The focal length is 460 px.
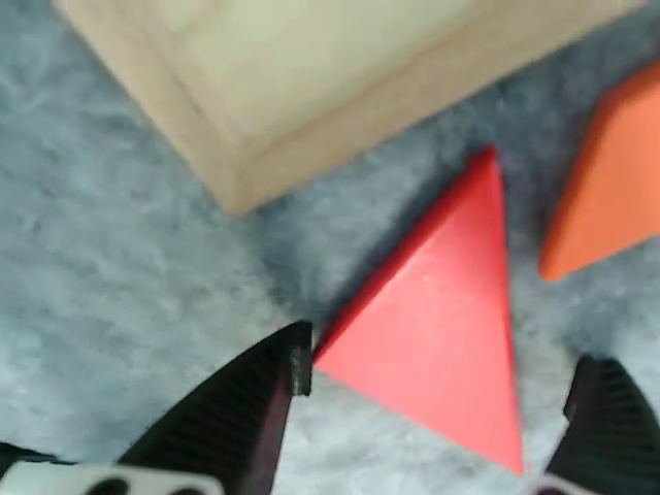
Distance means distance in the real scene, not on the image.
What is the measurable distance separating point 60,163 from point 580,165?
0.109m

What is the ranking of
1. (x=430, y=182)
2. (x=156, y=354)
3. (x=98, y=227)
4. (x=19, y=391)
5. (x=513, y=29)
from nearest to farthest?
(x=513, y=29) → (x=430, y=182) → (x=98, y=227) → (x=156, y=354) → (x=19, y=391)

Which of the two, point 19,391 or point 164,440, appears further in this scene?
point 19,391

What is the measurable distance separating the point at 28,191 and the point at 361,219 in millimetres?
81

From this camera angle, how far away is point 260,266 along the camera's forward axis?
11.4cm

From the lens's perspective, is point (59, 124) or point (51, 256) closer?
point (59, 124)

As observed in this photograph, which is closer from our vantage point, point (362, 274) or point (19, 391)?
point (362, 274)

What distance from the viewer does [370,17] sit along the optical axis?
0.248 ft

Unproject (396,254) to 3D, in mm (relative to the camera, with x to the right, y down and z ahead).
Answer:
(12, 1, 102)

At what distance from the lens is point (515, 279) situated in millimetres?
104

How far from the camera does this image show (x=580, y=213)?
0.085 m

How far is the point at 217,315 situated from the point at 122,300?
27mm

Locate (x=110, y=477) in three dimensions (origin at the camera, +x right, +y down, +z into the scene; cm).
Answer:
(-3.4, 3.4, 6.9)

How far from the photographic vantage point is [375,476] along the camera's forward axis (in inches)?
6.28

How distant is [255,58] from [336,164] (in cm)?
2.5

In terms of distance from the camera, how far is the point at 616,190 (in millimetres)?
82

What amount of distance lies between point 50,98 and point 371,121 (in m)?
0.069

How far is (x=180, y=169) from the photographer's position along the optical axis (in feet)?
0.334

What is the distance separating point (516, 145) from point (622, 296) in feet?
0.145

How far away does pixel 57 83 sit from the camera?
0.311ft

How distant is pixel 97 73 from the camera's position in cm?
9.2

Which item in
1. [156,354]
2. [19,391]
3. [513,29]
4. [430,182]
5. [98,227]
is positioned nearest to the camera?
[513,29]

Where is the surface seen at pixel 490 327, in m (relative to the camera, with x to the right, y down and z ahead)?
(0.032, 0.017, 0.101)
